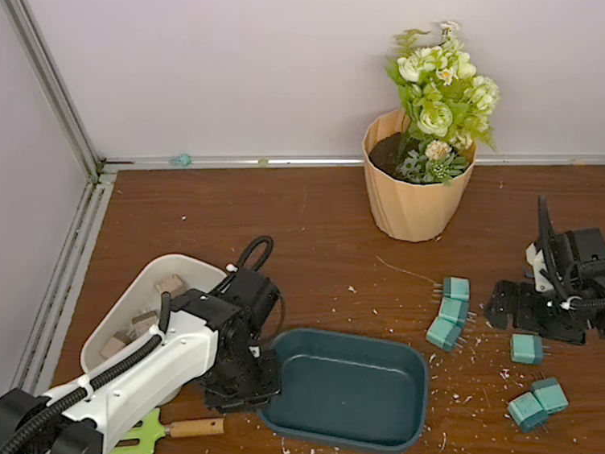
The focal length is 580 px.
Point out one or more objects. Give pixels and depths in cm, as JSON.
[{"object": "artificial green flower plant", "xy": [448, 108], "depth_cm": 92.4}, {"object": "peach ribbed flower pot", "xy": [403, 208], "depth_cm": 99.9}]
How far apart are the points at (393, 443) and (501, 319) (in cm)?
22.7
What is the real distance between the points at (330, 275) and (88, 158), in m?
0.589
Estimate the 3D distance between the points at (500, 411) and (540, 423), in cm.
5.8
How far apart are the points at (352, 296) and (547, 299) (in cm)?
35.8
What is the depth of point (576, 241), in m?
0.713
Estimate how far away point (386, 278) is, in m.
1.050
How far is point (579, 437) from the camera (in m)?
0.867
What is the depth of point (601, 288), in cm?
64.0
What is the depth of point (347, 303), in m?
1.027
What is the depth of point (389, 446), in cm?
79.4
